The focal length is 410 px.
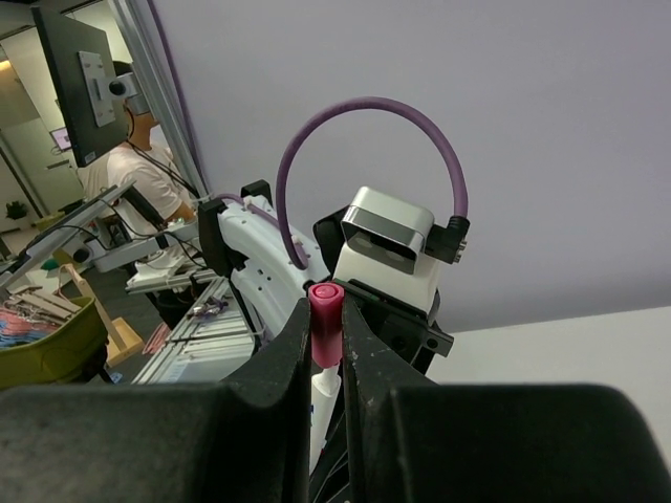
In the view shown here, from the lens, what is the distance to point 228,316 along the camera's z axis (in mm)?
1069

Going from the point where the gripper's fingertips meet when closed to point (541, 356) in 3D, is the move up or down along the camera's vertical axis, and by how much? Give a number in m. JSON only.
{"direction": "down", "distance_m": 0.150}

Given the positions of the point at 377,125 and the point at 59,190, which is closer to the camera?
the point at 377,125

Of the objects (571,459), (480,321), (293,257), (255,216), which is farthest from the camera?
(480,321)

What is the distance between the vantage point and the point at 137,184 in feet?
4.384

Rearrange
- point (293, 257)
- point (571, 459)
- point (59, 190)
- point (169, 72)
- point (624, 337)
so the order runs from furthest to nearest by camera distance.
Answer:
point (59, 190), point (169, 72), point (624, 337), point (293, 257), point (571, 459)

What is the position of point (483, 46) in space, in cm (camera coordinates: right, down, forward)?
(22.5, -30.8, 60.8)

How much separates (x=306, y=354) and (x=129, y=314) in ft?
11.524

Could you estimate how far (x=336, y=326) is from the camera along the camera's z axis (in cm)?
13.9

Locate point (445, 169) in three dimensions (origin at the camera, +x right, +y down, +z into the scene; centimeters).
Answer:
(18.9, -14.1, 69.5)

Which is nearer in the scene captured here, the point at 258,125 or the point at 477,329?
the point at 258,125

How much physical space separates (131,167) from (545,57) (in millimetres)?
1209

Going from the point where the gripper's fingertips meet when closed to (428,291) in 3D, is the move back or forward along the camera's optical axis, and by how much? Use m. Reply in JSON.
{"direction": "forward", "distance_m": 0.075}

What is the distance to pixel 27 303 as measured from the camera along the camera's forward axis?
1358 mm

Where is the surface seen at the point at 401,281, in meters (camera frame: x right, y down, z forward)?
(0.037, 0.016, 0.226)

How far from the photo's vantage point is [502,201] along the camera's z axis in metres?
0.705

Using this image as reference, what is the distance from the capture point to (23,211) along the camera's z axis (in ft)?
14.978

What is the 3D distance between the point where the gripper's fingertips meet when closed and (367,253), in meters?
0.083

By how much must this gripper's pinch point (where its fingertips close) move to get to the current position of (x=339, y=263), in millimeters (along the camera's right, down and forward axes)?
(5, -14, 91)

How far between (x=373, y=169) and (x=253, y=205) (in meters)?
0.297

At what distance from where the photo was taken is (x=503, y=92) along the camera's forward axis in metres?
0.631

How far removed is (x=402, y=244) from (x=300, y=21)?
0.573 m

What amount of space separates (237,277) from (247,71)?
1.185ft

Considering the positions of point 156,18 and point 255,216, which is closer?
point 255,216

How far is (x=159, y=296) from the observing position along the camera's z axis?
1620 millimetres

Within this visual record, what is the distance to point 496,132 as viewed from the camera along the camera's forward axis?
25.89 inches

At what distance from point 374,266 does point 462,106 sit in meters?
0.517
